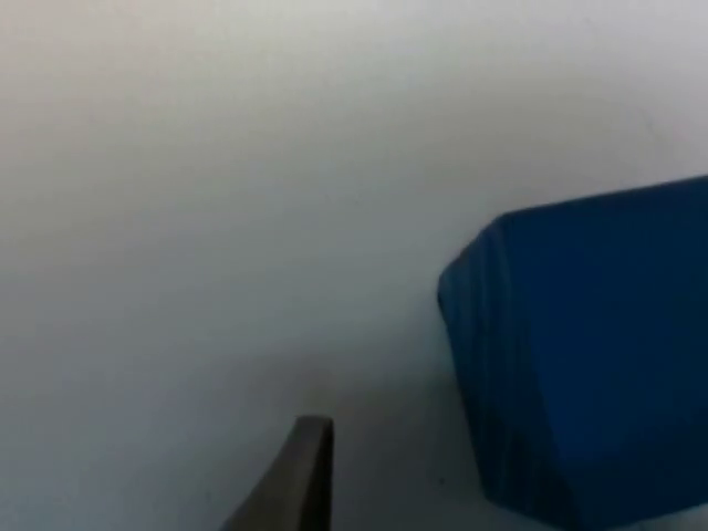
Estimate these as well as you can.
Query: How far from the surface at (464, 388) is the surface at (439, 344) (m)?
Result: 0.013 m.
Query: ok so the surface at (576, 17) and the surface at (69, 393), which one is further away from the camera in this shot
Result: The surface at (576, 17).
Query: Looking at this photo, what's the depth of the surface at (330, 350) (m)?
Result: 0.150 m.
